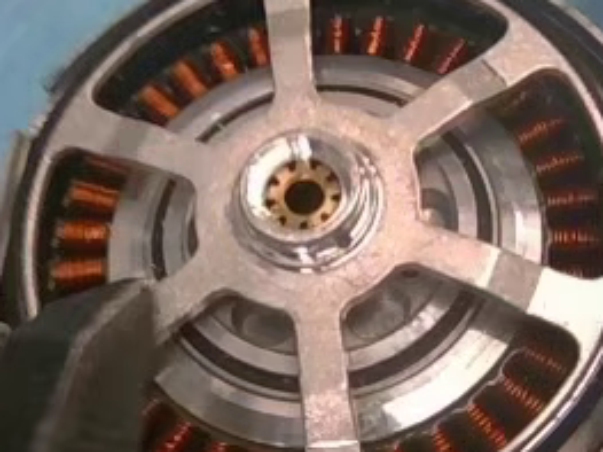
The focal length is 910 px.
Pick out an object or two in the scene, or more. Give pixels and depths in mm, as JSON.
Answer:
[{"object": "spoked rotor", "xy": [322, 200], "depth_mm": 113}]

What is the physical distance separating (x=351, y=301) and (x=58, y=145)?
0.045 m

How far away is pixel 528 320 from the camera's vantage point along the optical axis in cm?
10.5

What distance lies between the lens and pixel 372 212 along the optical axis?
0.357 feet

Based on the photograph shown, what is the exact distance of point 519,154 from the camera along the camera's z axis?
11.7 centimetres

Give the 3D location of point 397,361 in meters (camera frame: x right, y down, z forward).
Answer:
(0.011, 0.016, 0.107)

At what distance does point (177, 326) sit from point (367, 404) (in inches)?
0.98

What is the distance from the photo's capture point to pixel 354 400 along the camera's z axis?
105 mm

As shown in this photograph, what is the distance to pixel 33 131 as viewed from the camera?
0.122 m

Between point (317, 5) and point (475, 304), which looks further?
point (317, 5)

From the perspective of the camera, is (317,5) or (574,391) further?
(317,5)

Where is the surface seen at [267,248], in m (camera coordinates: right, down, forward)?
(-0.004, 0.003, 0.110)

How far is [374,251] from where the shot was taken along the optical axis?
0.352 ft

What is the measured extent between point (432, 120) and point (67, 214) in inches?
1.98

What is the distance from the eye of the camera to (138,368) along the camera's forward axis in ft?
0.315

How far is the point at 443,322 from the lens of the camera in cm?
10.8

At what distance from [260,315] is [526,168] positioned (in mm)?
39
